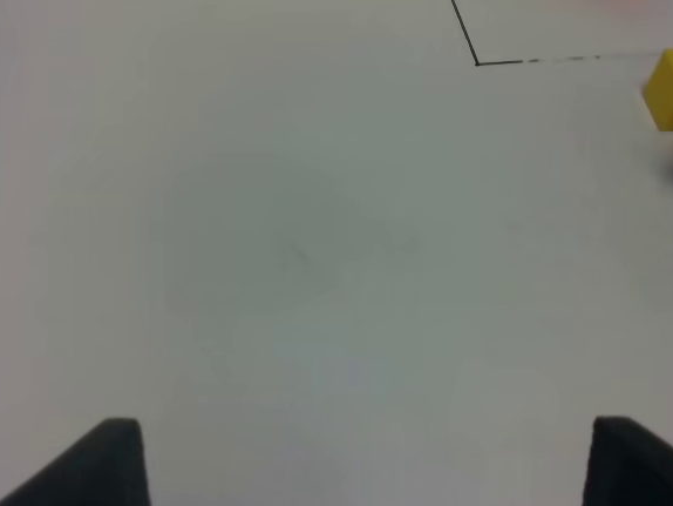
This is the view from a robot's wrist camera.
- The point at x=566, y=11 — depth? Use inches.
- Looks like 22.2 in.
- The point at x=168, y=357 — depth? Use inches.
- Looks like 14.6 in.
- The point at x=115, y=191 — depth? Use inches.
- Looks like 17.1 in.
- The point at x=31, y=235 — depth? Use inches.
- Looks like 16.2 in.
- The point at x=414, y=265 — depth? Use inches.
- Looks like 16.3 in.
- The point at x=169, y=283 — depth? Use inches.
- Looks like 15.6 in.
